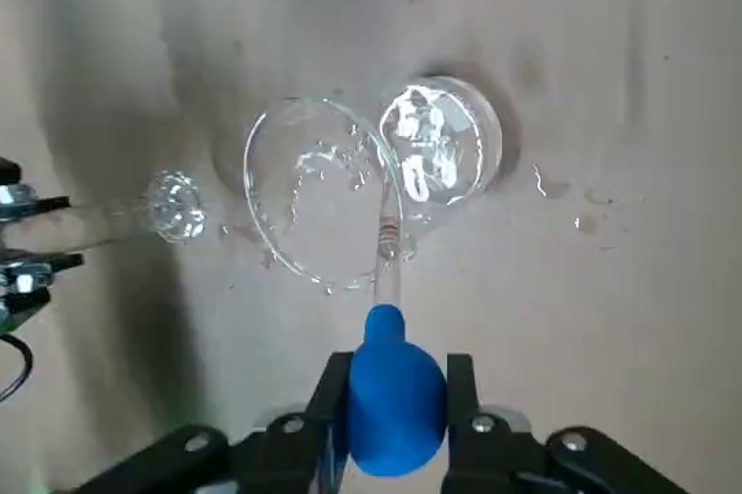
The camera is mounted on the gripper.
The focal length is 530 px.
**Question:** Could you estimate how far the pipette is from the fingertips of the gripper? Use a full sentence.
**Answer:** Right now, the pipette is 1.8 cm from the gripper tips.

